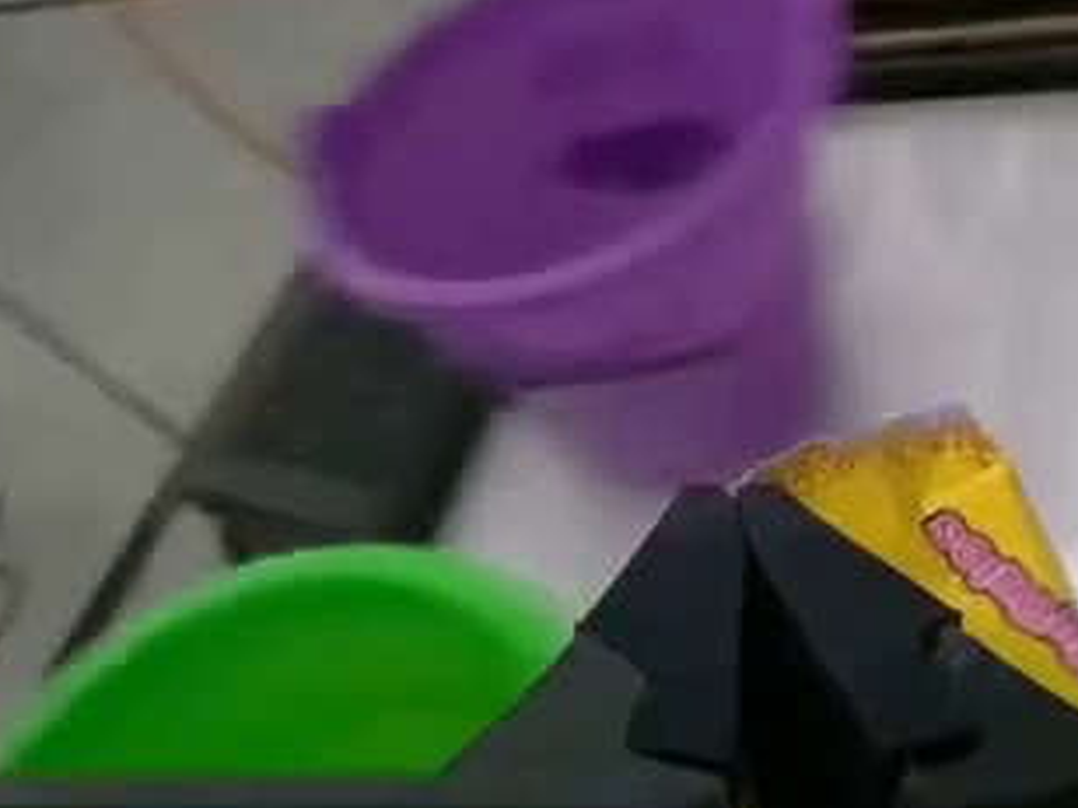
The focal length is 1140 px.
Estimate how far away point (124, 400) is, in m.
2.021
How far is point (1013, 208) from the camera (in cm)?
41.9
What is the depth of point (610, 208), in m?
0.437
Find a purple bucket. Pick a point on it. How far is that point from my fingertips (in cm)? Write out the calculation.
Where the fingertips would meet: pixel (744, 552), depth ≈ 11.0 cm
Purple bucket: pixel (575, 187), depth ≈ 43.2 cm
Ahead = object depth − fingertip depth = 43.2 − 11.0 = 32.2 cm
Right of the fingertips ≈ -3.4 cm
Down from the fingertips ≈ -8.2 cm
Total distance = √(ahead² + right² + down²) = √(32.2² + (-3.4)² + (-8.2)²) = 33.4 cm
